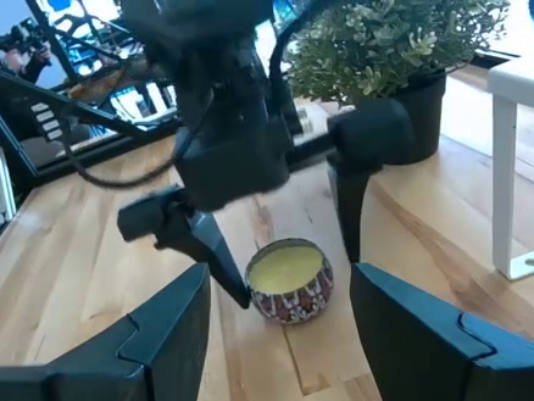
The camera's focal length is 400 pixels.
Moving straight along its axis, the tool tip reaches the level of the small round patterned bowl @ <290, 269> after 0.15 metres.
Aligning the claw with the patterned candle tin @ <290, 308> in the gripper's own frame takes 0.02 metres to the right and 0.09 metres down.
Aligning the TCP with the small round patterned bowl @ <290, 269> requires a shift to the right.
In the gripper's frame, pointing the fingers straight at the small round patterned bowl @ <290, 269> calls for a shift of 0.02 metres to the right and 0.08 metres down.
